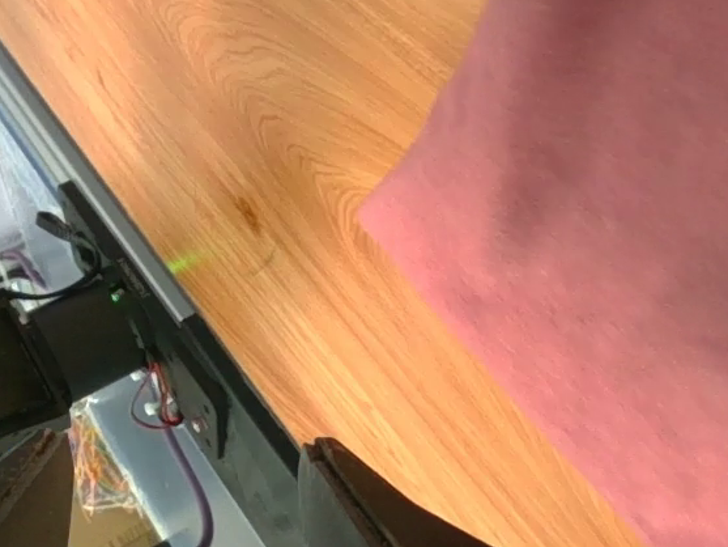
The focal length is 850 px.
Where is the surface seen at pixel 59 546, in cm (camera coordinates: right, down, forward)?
(-4.8, 4.3, 12.5)

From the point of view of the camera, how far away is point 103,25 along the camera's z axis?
357mm

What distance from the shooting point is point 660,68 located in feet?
0.451

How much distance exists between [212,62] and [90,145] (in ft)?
0.662

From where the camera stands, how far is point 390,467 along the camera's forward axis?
312 millimetres

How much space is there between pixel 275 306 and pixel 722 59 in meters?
0.225

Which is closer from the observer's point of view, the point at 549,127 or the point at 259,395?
the point at 549,127

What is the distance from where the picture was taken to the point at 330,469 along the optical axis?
0.118 m

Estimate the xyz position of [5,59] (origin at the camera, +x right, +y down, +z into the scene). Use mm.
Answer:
(-249, -151, 563)

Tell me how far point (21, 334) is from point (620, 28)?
403mm

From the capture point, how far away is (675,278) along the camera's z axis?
15.1cm

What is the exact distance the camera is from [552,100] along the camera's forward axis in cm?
15.1

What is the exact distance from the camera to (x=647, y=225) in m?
0.151

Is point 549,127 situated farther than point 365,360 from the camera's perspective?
No

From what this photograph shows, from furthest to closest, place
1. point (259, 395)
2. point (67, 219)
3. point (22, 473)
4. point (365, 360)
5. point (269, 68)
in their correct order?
point (67, 219)
point (259, 395)
point (365, 360)
point (269, 68)
point (22, 473)

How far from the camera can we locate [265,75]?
0.259 m

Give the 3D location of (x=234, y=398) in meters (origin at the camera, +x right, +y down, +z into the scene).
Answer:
(-0.068, 0.065, 0.433)

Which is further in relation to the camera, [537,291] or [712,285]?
[537,291]

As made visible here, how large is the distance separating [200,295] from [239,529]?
0.213 meters

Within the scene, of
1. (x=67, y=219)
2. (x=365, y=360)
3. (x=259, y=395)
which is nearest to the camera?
(x=365, y=360)

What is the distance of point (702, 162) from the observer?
0.140m

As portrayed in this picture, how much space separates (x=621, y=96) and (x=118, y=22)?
25.2 cm

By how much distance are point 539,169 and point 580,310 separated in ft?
0.093
